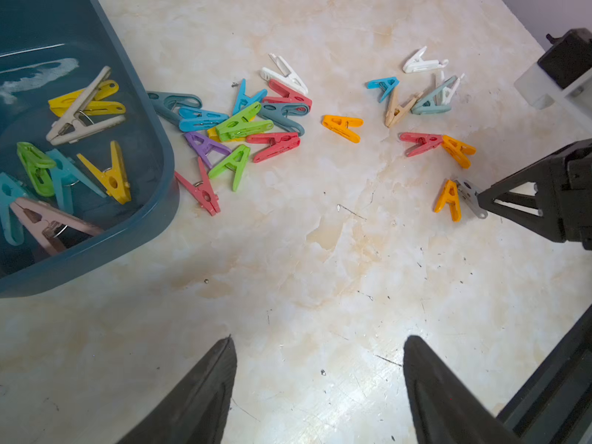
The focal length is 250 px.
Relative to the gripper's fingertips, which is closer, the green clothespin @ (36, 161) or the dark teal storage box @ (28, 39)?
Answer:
green clothespin
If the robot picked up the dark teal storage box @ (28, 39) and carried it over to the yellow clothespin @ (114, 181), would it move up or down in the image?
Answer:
down
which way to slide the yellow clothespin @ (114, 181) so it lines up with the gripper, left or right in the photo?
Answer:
right
